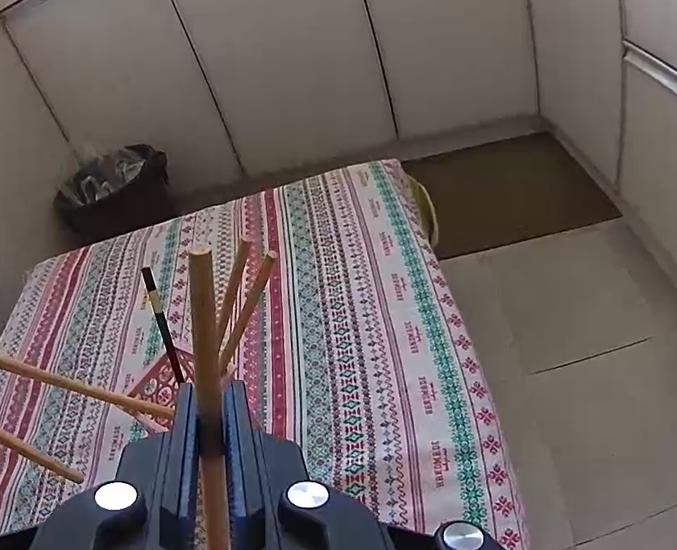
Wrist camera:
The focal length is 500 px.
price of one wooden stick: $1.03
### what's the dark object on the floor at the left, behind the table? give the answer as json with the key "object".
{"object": "trash bin"}

### Estimate depth: the dark stick at pixel (162, 326). Give it in m.
0.395 meters

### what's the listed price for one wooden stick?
one wooden stick is listed at $1.03.

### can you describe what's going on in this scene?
a dark gripper is holding a wooden stick upright over a table covered with a colorful striped, patterned cloth. more sticks are around it, some standing near a pink lattice-sided holder. behind the table there are pale panels, a dark bin and a brown mat on a tiled floor.

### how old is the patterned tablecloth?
i can't tell how old the tablecloth is from a photo.

### Depth estimate for the surface at (97, 302), please. Give it in m.
0.611 meters

### Taking depth into account, what's the distance between the surface at (3, 140) and the dark stick at pixel (162, 326) (m)?
0.747 meters

